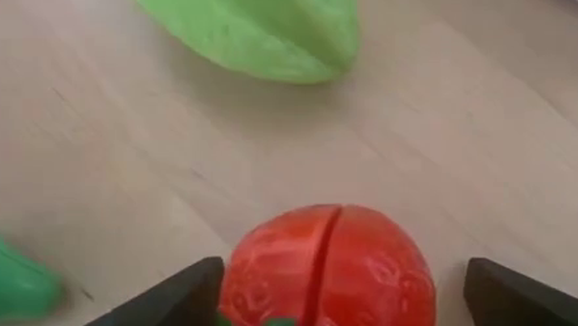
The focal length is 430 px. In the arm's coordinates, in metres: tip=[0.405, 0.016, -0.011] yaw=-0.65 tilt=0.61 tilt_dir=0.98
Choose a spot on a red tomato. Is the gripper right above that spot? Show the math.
Red tomato: at (322, 316)
Going straight down, the gripper lands at: (354, 277)
Error right in the image ≈ -0.007 m
Error up in the image ≈ -0.010 m
Image right, in the arm's axes = (cos(yaw), sin(yaw)) = (cos(-0.65), sin(-0.65)) = (0.796, -0.605)
Image up, in the arm's axes = (-sin(yaw), cos(yaw)) = (0.605, 0.796)
Move = error right × image right + error up × image up = -0.007 × (0.796, -0.605) + (-0.010) × (0.605, 0.796) = (-0.012, -0.004) m
Goal = tip + move = (0.405, 0.016) + (-0.012, -0.004) = (0.393, 0.012) m
Length of the move = √((-0.012)² + (-0.004)²) = 0.013 m
Lined up (within 0.02 m)? 0.013 < 0.02, so yes
